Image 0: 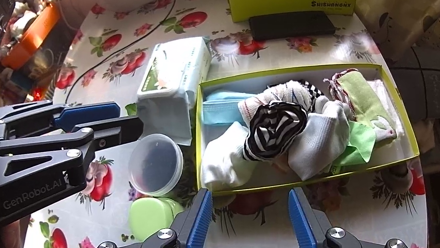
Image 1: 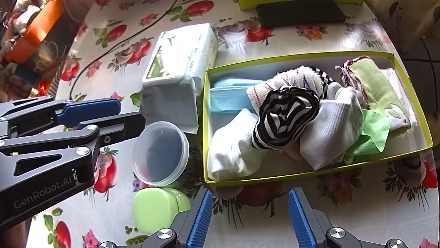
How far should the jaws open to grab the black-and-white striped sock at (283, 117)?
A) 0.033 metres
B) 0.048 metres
B) 0.048 metres
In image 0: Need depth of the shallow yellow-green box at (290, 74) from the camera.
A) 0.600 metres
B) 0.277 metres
B) 0.277 metres
